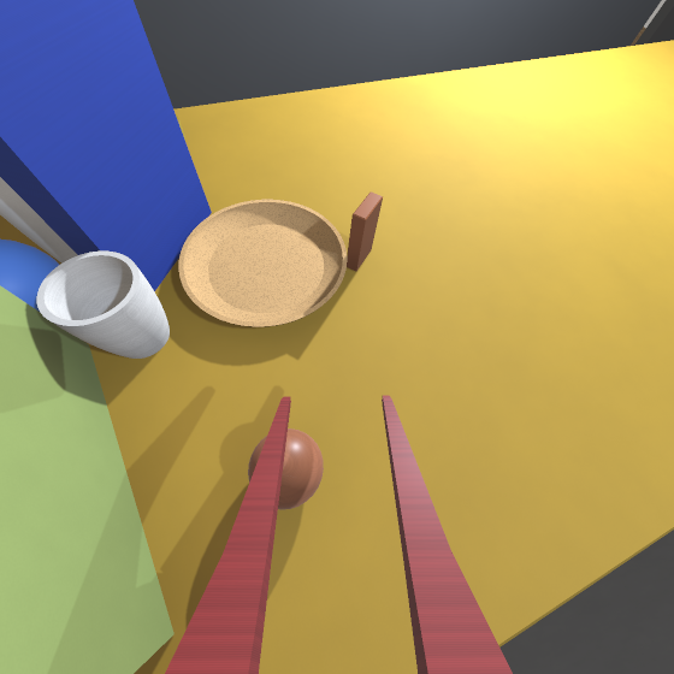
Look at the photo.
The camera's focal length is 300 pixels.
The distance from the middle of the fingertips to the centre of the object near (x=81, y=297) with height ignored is 15.8 centimeters.
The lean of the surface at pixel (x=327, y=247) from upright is 58°.
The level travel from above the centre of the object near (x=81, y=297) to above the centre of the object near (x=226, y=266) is 11.2 centimeters.
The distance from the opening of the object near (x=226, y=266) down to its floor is 1.2 centimeters.
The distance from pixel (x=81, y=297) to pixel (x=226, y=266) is 10.2 centimeters.
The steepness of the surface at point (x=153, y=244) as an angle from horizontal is 90°.
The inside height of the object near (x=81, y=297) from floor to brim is 6.0 centimeters.
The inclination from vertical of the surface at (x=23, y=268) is 40°.
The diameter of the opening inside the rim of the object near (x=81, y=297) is 4.7 centimeters.
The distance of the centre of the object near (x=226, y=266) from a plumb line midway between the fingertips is 14.9 centimeters.
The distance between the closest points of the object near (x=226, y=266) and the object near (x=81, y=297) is 2.0 centimeters.
